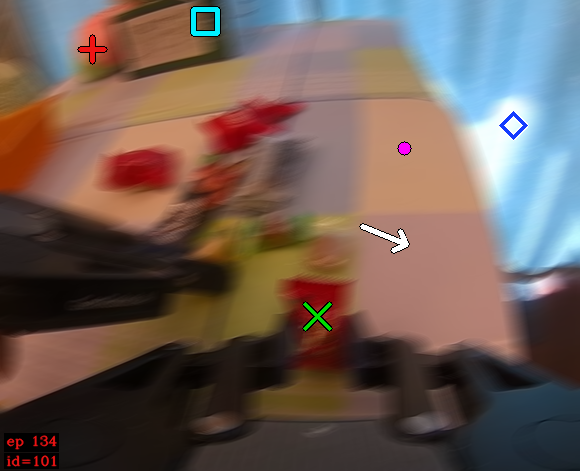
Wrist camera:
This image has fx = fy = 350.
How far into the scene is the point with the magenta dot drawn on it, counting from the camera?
approx. 288 mm

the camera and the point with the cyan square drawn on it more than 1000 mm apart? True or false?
false

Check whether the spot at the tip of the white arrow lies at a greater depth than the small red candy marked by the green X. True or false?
true

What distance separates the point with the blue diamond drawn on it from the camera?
approx. 685 mm

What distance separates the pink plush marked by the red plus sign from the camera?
approx. 525 mm

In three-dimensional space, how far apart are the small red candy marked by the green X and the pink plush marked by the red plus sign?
approx. 670 mm

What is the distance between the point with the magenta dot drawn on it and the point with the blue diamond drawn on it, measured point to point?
approx. 611 mm

